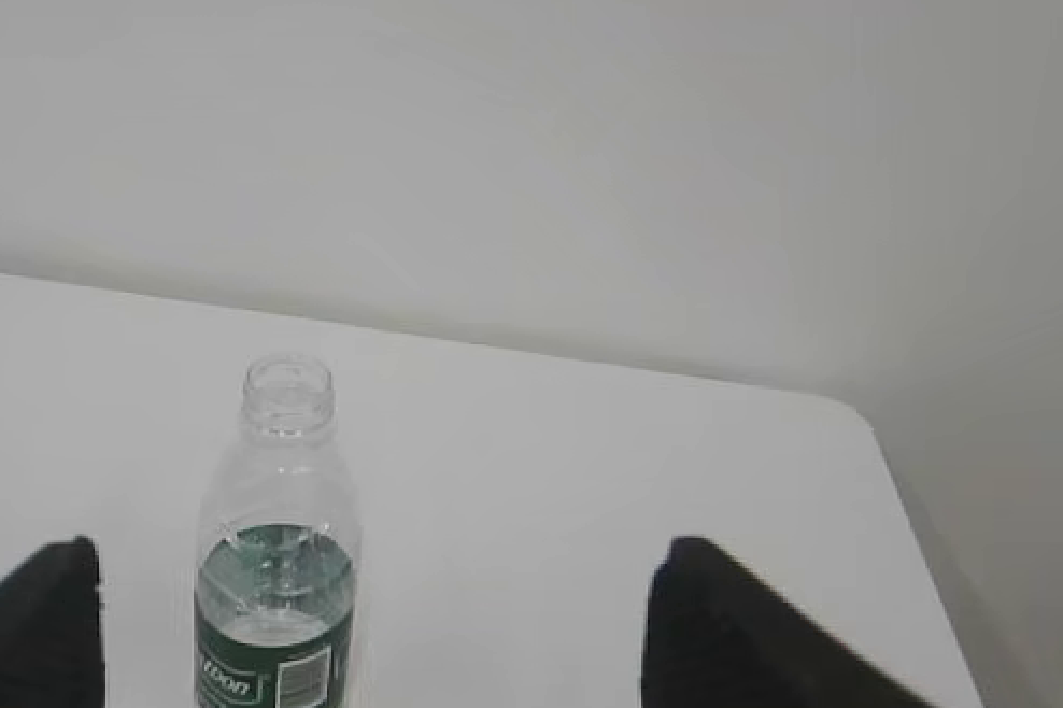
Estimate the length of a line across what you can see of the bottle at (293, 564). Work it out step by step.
True size ≈ 5.6 cm
Edges: (198, 557), (357, 569)
Apparent size = sqrt((357 - 198)^2 + (569 - 557)^2) = 159 px
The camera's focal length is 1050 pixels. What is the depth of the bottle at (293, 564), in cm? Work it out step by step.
Distance = focal length * true size / apparent size = 1050 * 5.6 / 159 = 37.0 cm
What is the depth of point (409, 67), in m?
0.61
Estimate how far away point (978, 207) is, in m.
0.61
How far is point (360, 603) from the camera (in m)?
0.50
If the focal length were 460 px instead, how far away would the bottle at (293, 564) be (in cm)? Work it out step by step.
Distance = focal length * true size / apparent size = 460 * 5.6 / 159 = 16.2 cm
